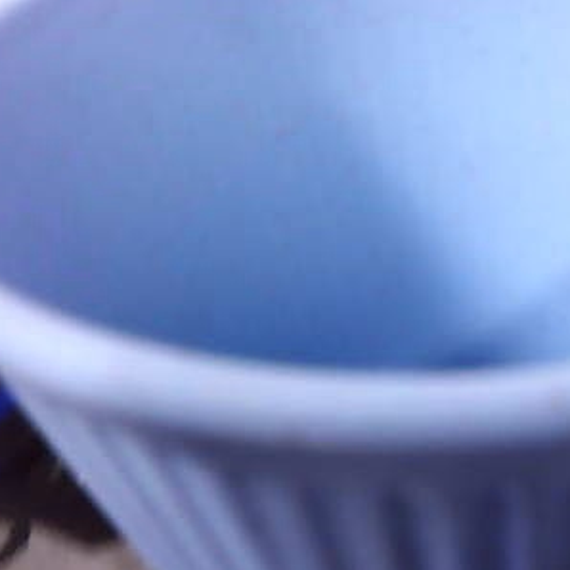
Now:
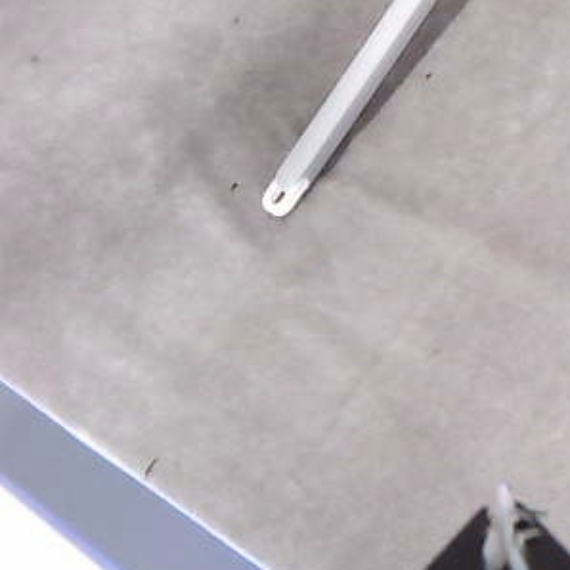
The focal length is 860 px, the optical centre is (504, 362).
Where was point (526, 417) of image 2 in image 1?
out of view
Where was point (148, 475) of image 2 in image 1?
out of view
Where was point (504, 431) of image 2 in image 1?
out of view
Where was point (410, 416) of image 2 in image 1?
out of view
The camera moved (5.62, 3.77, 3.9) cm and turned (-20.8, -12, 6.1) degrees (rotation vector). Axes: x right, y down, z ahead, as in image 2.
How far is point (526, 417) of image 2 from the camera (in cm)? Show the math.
Match in image 1: out of view, so can't triangulate
Depth ≈ 37.4 cm
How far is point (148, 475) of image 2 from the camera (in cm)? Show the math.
Match in image 1: out of view, so can't triangulate
Depth ≈ 41.5 cm
